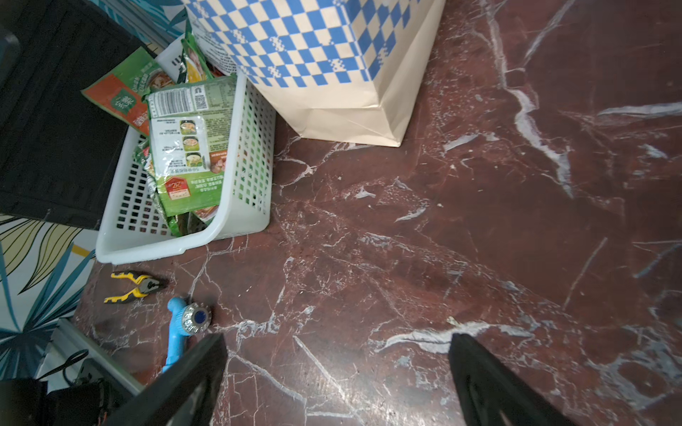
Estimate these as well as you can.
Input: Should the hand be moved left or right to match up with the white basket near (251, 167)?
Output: Looks like left.
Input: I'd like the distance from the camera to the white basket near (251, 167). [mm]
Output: About 300 mm.
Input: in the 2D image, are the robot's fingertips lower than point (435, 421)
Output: No.
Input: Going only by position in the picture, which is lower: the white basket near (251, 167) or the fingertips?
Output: In the picture, the fingertips appear lower than the white basket near (251, 167).
